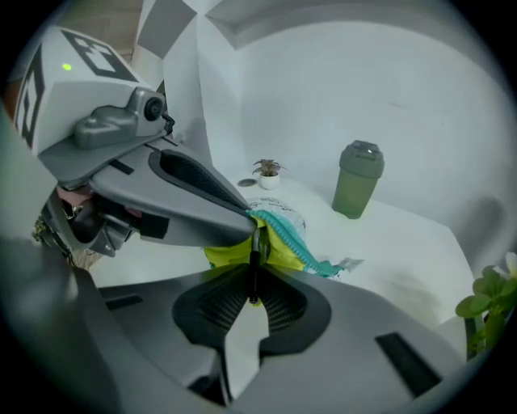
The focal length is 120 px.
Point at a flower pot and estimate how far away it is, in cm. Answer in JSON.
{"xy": [268, 183], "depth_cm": 34.1}
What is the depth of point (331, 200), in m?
0.29
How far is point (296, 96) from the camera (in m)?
0.33
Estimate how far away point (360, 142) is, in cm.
17.1
